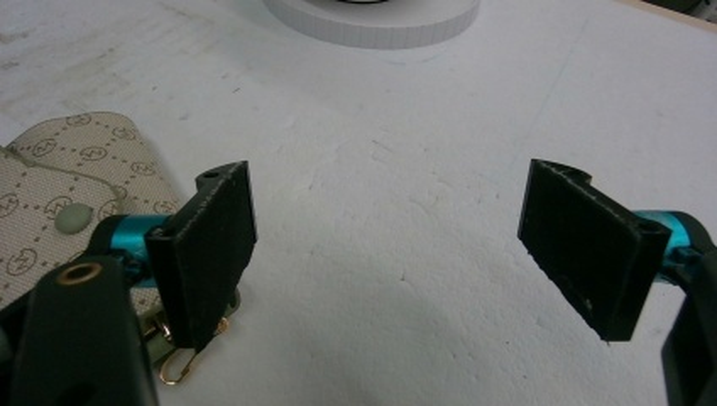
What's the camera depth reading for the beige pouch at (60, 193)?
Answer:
11.5 centimetres.
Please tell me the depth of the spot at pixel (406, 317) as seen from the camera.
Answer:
13.4 centimetres.
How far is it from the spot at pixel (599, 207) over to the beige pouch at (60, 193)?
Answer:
15.0 centimetres.
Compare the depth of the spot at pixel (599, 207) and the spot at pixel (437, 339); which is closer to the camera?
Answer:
The spot at pixel (599, 207).
